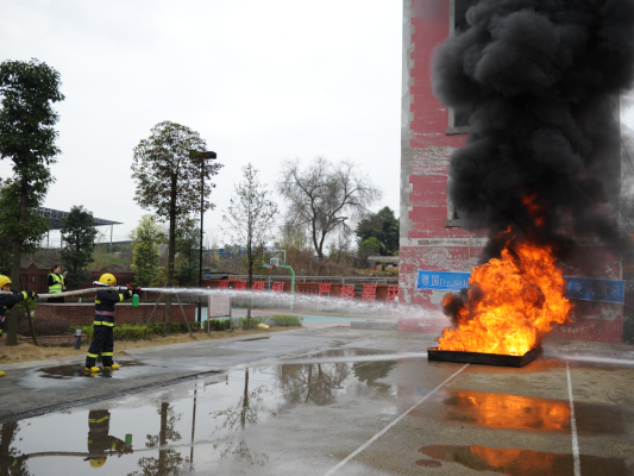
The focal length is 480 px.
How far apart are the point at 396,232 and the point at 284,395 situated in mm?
45431

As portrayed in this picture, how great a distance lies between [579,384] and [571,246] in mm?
5821

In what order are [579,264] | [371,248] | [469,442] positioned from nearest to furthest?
[469,442] < [579,264] < [371,248]

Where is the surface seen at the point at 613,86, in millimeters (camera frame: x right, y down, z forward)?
(7562, -3870, 12248)

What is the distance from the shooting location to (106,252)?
2442 inches

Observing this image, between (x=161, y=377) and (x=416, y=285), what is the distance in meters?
10.3

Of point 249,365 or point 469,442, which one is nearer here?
point 469,442

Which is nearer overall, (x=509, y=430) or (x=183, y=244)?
(x=509, y=430)

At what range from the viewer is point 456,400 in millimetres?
7037

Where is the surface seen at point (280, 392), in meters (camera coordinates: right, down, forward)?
(-0.57, 2.37, 7.47)

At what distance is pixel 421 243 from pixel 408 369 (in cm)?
759

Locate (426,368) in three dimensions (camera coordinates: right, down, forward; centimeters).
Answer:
(222, 264, 976)

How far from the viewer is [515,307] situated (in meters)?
10.8

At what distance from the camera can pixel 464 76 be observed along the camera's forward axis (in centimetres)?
1277

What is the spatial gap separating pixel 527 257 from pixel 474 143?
10.4 feet

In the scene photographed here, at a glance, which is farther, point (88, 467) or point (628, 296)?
point (628, 296)

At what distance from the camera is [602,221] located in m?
13.2

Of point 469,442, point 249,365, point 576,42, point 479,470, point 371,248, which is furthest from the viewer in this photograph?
point 371,248

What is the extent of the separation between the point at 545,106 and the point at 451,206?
522 cm

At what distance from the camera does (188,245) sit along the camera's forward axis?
16191 millimetres

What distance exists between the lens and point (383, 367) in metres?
9.93

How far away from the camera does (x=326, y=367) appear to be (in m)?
9.84

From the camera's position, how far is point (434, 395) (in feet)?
24.0
